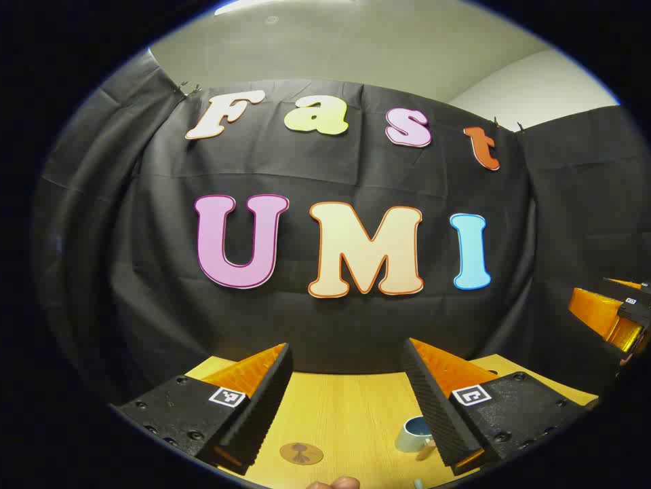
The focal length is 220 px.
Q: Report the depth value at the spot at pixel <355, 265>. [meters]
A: 0.590 meters.
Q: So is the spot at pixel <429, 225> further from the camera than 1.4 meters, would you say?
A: No.
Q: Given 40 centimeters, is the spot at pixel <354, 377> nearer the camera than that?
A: No.
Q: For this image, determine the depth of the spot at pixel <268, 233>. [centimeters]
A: 59.4 centimeters.
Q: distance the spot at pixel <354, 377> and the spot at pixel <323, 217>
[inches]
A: 22.6 inches.
